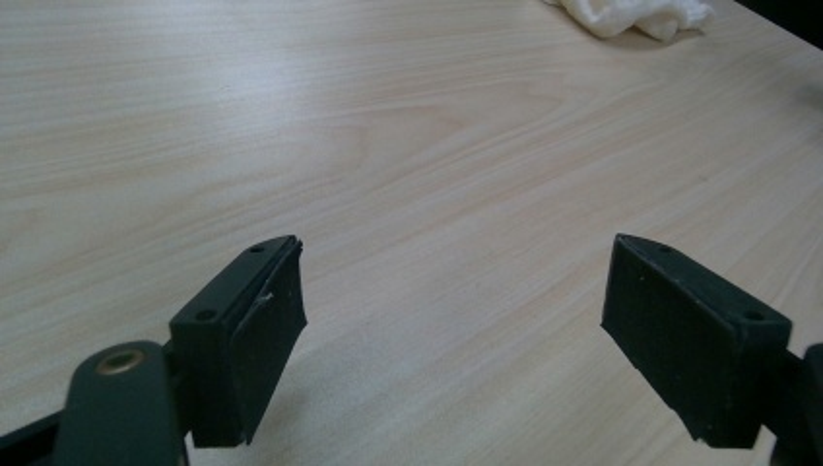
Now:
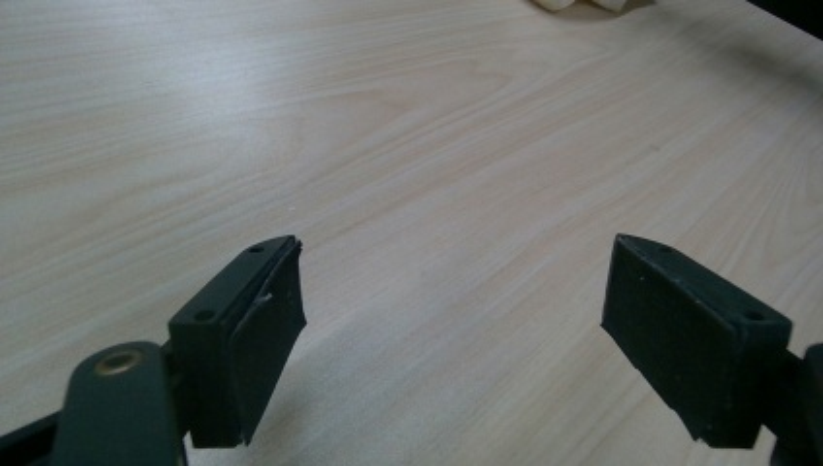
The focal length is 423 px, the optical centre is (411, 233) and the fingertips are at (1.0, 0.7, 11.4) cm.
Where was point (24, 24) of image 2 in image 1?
[108, 29]
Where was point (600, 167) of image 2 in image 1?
[648, 194]
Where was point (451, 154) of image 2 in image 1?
[503, 172]
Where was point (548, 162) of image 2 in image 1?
[597, 185]
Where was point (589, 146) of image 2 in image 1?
[637, 172]
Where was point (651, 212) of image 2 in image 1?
[699, 242]
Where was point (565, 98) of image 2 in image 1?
[615, 123]
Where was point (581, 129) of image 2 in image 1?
[630, 155]
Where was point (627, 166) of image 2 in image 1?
[676, 194]
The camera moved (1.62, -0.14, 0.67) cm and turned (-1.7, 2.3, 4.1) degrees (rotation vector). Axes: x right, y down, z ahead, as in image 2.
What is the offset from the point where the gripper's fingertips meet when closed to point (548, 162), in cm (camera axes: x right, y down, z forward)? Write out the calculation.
In image 1: (597, 185)
Lens distortion: small
Corrected for the turn = (597, 185) rotated by (1.7, -2.3, -4.1) degrees = (574, 161)
Shift in x = 574 - 548 = 26 px
Pixels from centre = 574 - 411 = 163 px
Depth = (focal length · move right - pixels from centre · move ahead) / shift = (423 · 1.62 - 163 · 0.67) / 26 = (685.26 - 109.21) / 26 = 576.05 / 26 = 22.2 cm
Right of the camera = (x - centre x) · depth / focal length = (548 - 411) · 22.2 / 423 = 7.2 cm
Down from the camera = (y - centre y) · depth / focal length = (162 - 233) · 22.2 / 423 = -3.7 cm
Offset = (right, down, depth) - fingertips = (7.2, -3.7, 22.2) - (1.0, 0.7, 11.4) = (6.2, -4.4, 10.8) cm
Would the fingertips close on that exact spot? no
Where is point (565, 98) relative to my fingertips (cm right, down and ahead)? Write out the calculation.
In image 1: (615, 123)
Lens distortion: small
Corrected for the turn = (615, 123) rotated by (1.7, -2.3, -4.1) degrees = (587, 98)
Shift in x = 587 - 565 = 22 px
Pixels from centre = 587 - 411 = 176 px
Depth = (focal length · move right - pixels from centre · move ahead) / shift = (423 · 1.62 - 176 · 0.67) / 22 = (685.26 - 117.92) / 22 = 567.34 / 22 = 25.8 cm
Right of the camera = (x - centre x) · depth / focal length = (565 - 411) · 25.8 / 423 = 9.4 cm
Down from the camera = (y - centre y) · depth / focal length = (98 - 233) · 25.8 / 423 = -8.2 cm
Offset = (right, down, depth) - fingertips = (9.4, -8.2, 25.8) - (1.0, 0.7, 11.4) = (8.4, -8.9, 14.4) cm
Would the fingertips close on that exact spot? no
